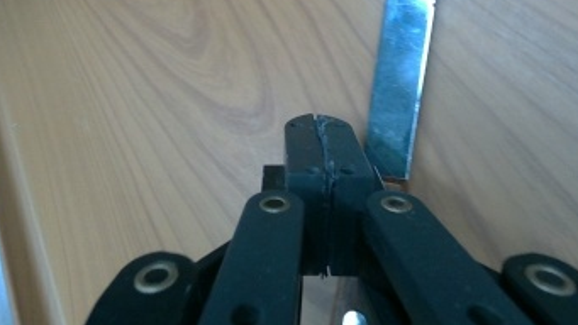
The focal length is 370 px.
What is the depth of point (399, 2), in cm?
11.8
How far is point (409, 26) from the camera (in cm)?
11.5
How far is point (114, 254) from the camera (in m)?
0.143
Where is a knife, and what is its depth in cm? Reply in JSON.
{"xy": [405, 33], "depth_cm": 11.4}
